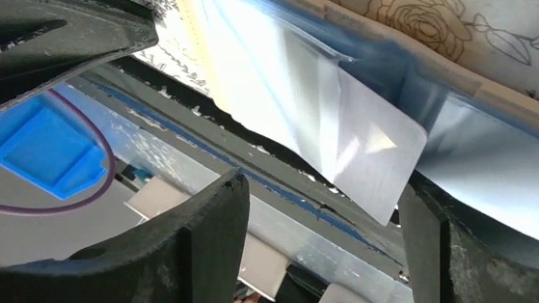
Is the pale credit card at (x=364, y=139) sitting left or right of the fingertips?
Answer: Right.
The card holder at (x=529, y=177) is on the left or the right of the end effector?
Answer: Right.
